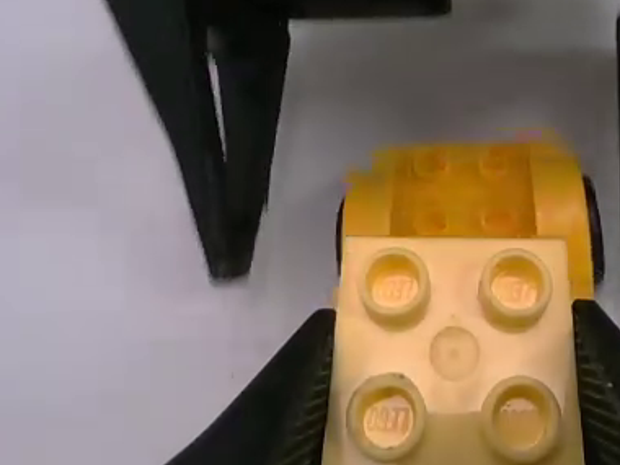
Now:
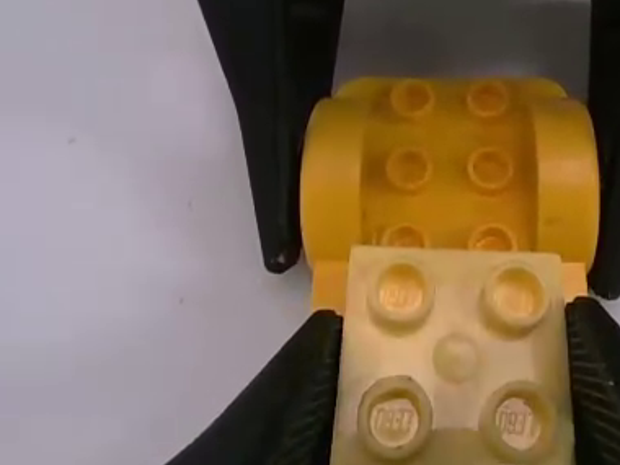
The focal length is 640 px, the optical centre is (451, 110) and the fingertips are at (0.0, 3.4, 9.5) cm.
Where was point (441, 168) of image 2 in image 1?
[458, 220]
